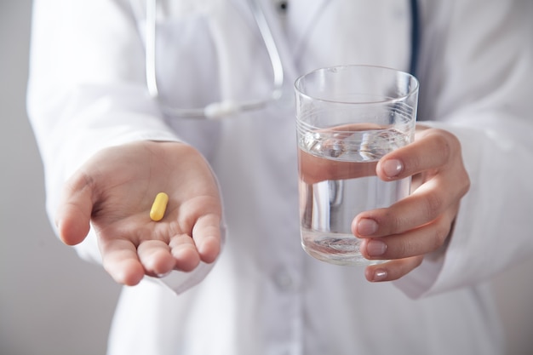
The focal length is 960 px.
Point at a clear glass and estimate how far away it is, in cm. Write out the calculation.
Position in the image: (349, 151)
Opposite edges: (325, 260), (366, 65)
Span in pixels = sqrt((366 - 325)^2 + (260 - 65)^2) = 199 px
Physical span: about 11.6 cm
Distance = focal length * physical span / span in pixels = 960 * 11.6 / 199 = 56.0 cm
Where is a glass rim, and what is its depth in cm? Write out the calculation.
Position in the image: (358, 65)
Opposite edges: (294, 83), (419, 85)
Span in pixels = sqrt((419 - 294)^2 + (85 - 83)^2) = 125 px
Physical span: about 7.1 cm
Distance = focal length * physical span / span in pixels = 960 * 7.1 / 125 = 54.5 cm
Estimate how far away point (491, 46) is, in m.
0.762
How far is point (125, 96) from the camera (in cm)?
74.7
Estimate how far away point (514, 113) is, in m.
0.750
